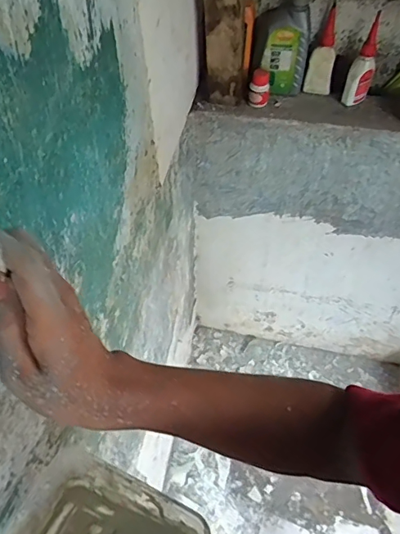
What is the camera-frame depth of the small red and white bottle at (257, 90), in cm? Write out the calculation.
Opposite edges: (261, 68), (256, 108)
Actual size across the view: about 8.3 cm
Apparent size = sqrt((261 - 256)^2 + (108 - 68)^2) = 40 px
Focal length: about 460 px
Depth = focal length * actual size / apparent size = 460 * 8.3 / 40 = 95.5 cm
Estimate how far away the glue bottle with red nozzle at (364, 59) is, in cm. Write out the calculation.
Opposite edges: (380, 10), (348, 107)
Actual size across the view: about 19.9 cm
Apparent size = sqrt((380 - 348)^2 + (107 - 10)^2) = 102 px
Depth = focal length * actual size / apparent size = 460 * 19.9 / 102 = 89.7 cm
